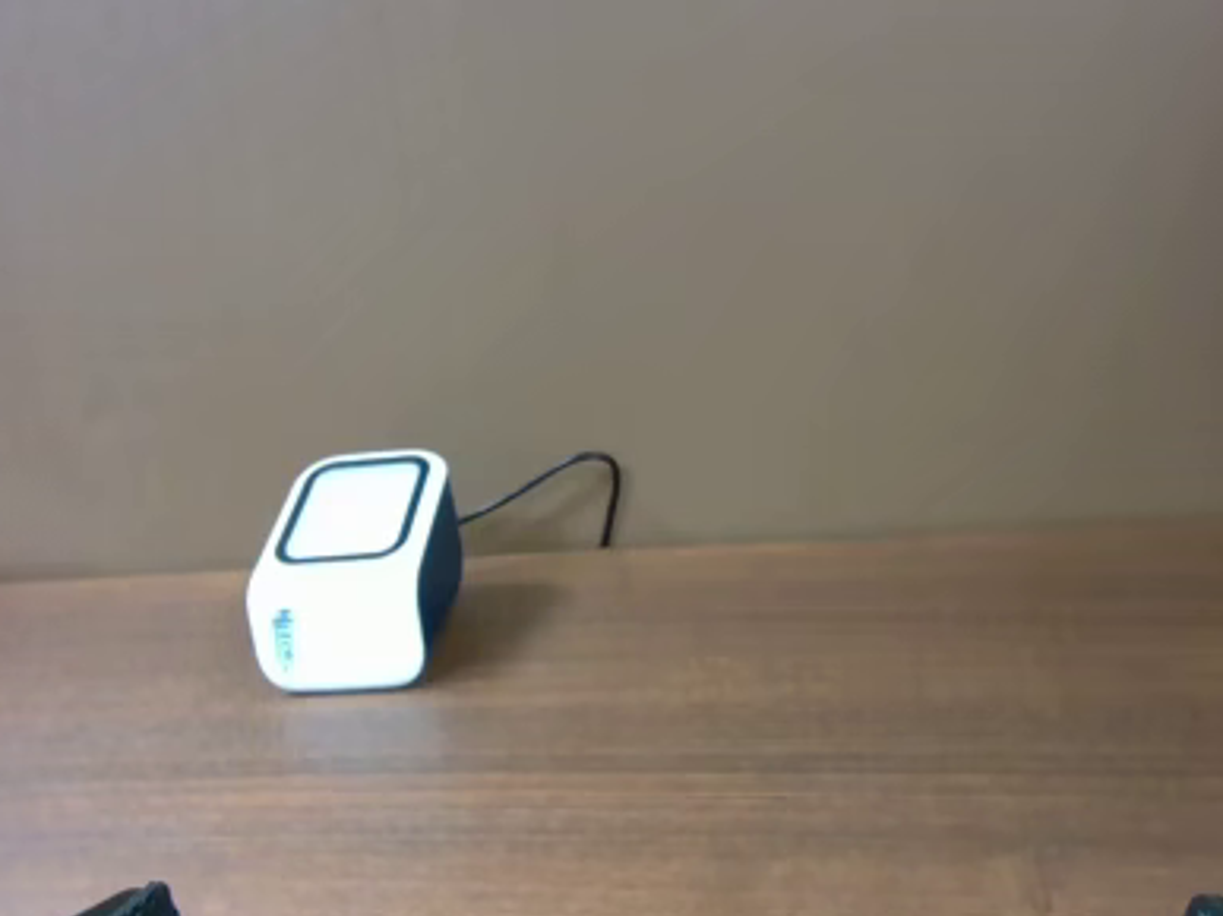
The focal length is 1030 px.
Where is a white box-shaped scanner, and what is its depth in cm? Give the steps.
Position in the image: (358, 563)
Edges: (254, 571), (459, 571)
Apparent size = 459 - 254 = 205 px
True size: about 10.4 cm
Distance from the camera = focal length * true size / apparent size = 1030 * 10.4 / 205 = 52.3 cm
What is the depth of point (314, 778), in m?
0.45
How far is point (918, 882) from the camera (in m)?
0.35
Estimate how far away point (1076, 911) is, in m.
0.33
